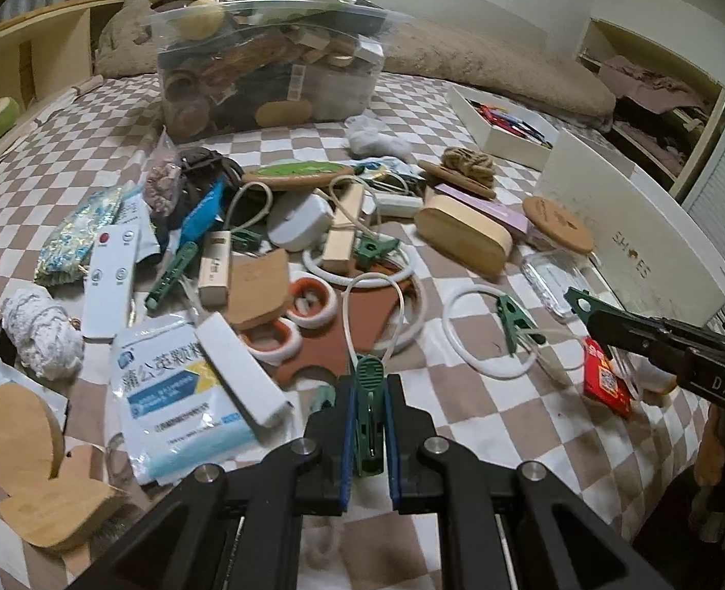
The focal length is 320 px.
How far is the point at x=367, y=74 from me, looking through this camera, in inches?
15.7

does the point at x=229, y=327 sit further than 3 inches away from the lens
yes

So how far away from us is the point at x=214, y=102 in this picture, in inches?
13.2

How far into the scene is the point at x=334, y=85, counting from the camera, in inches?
15.5

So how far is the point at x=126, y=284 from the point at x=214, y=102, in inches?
12.2

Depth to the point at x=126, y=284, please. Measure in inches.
6.5

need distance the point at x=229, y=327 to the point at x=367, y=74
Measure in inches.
17.2

